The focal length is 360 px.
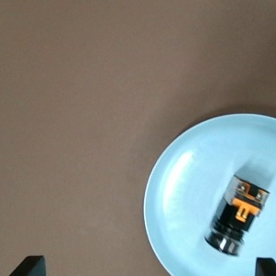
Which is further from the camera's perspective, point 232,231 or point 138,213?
point 138,213

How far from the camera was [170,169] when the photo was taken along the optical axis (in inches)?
13.25

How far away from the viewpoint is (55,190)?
37.7 centimetres

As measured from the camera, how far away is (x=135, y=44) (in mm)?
340

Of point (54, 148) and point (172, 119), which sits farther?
point (54, 148)

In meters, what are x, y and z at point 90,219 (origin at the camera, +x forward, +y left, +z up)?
(0.372, 0.048, -0.084)

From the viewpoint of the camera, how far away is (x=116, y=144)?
0.356 metres

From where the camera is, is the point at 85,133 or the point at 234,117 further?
the point at 85,133

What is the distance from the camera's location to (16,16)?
363 mm

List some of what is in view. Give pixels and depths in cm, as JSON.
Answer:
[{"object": "plate", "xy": [179, 213], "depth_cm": 34.2}, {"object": "orange switch", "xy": [240, 215], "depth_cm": 29.8}]

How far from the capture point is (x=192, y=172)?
335mm

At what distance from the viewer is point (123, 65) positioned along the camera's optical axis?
0.345 metres

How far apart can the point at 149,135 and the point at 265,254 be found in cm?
16.1

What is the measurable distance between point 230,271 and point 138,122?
0.564ft

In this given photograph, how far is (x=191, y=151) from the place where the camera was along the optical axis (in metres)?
0.332

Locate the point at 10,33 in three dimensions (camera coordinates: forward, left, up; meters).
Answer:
(0.367, 0.125, 0.104)

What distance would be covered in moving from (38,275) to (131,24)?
253 mm

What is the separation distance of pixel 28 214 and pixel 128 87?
0.565 feet
